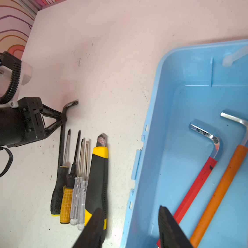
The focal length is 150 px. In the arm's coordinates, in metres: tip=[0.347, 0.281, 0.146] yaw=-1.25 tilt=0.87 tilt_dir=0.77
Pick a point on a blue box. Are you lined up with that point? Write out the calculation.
Blue box: pixel (183, 75)
Spot straight below the gripper: (170, 195)
Error right in the picture ≈ 0.038 m
Error up in the picture ≈ 0.150 m
Picture right, in the arm's axes = (cos(yaw), sin(yaw)) = (cos(-1.25), sin(-1.25)) = (0.315, -0.949)
Picture up, in the arm's axes = (-sin(yaw), cos(yaw)) = (0.949, 0.315)
Move = error right * picture right + error up * picture up = 0.038 * (0.315, -0.949) + 0.150 * (0.949, 0.315) = (0.154, 0.011) m
Goal = tip + move = (0.347, 0.281) + (0.154, 0.011) = (0.501, 0.292) m
Length of the move = sqrt(0.154^2 + 0.011^2) = 0.154 m
Lined up (within 0.02 m)? 0.154 >= 0.02, so no
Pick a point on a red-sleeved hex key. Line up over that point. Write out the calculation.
Red-sleeved hex key: pixel (196, 189)
Spot straight below the gripper: (170, 195)
Error right in the picture ≈ 0.034 m
Error up in the picture ≈ 0.009 m
Picture right, in the arm's axes = (cos(yaw), sin(yaw)) = (cos(-1.25), sin(-1.25)) = (0.315, -0.949)
Picture up, in the arm's axes = (-sin(yaw), cos(yaw)) = (0.949, 0.315)
Move = error right * picture right + error up * picture up = 0.034 * (0.315, -0.949) + 0.009 * (0.949, 0.315) = (0.019, -0.029) m
Goal = tip + move = (0.347, 0.281) + (0.019, -0.029) = (0.366, 0.252) m
Length of the move = sqrt(0.019^2 + (-0.029)^2) = 0.035 m
Lined up already (within 0.02 m)? 0.035 >= 0.02, so no
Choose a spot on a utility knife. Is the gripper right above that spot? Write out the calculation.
Utility knife: pixel (96, 178)
Spot straight below the gripper: (170, 195)
Error right in the picture ≈ -0.120 m
Error up in the picture ≈ 0.023 m
Picture right, in the arm's axes = (cos(yaw), sin(yaw)) = (cos(-1.25), sin(-1.25)) = (0.315, -0.949)
Picture up, in the arm's axes = (-sin(yaw), cos(yaw)) = (0.949, 0.315)
Move = error right * picture right + error up * picture up = -0.120 * (0.315, -0.949) + 0.023 * (0.949, 0.315) = (-0.016, 0.121) m
Goal = tip + move = (0.347, 0.281) + (-0.016, 0.121) = (0.331, 0.402) m
Length of the move = sqrt((-0.016)^2 + 0.121^2) = 0.122 m
Lined up (within 0.02 m)? 0.122 >= 0.02, so no
